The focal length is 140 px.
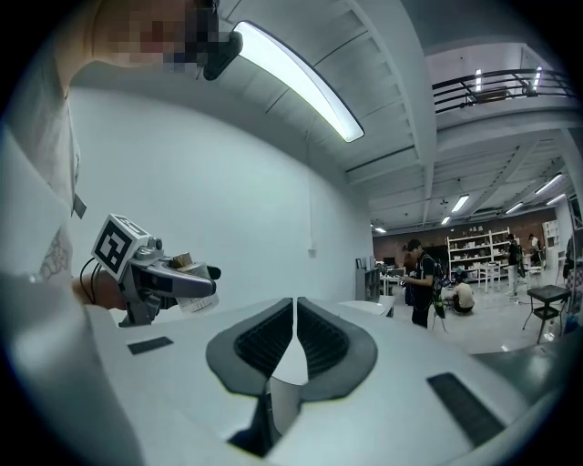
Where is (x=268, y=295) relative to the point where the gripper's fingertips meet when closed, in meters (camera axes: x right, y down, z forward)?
(-0.166, 0.385, 0.798)

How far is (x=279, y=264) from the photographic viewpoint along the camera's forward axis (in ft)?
3.302

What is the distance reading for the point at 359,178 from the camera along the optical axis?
199.8cm

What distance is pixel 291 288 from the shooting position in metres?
1.051

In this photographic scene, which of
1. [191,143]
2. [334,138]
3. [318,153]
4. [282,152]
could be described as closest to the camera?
[191,143]

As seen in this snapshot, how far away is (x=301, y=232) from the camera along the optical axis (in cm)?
121.1

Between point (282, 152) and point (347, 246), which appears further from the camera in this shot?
point (347, 246)

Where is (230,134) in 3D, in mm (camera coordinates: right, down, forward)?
(-466, -738, 858)

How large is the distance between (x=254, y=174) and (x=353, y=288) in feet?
6.273

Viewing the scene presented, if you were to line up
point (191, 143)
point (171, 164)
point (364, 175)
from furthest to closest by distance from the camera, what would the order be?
point (364, 175) → point (191, 143) → point (171, 164)

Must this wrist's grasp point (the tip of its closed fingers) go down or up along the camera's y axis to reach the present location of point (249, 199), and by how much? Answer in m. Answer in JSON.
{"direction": "up", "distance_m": 0.278}

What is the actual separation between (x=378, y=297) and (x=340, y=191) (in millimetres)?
2067

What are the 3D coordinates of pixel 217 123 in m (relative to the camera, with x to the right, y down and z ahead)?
(-0.559, -0.806, 0.786)

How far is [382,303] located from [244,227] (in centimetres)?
243.8

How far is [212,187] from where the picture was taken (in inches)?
29.47

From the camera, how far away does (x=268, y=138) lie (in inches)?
43.15

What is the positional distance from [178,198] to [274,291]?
84.8 centimetres

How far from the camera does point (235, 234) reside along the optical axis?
2.676 ft

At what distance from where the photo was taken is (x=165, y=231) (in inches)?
21.76

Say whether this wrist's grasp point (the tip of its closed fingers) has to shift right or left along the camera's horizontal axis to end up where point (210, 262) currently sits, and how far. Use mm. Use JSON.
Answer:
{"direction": "left", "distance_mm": 450}

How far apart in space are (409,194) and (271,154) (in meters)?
3.380

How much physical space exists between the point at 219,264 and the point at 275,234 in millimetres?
445

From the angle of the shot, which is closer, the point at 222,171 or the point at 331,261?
the point at 222,171

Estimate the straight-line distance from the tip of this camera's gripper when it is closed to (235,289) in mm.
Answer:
794

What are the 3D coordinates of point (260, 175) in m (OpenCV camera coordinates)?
(-0.247, -0.441, 1.002)

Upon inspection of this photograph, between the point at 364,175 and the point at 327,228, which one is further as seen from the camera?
the point at 364,175

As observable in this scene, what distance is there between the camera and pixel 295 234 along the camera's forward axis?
1165 mm
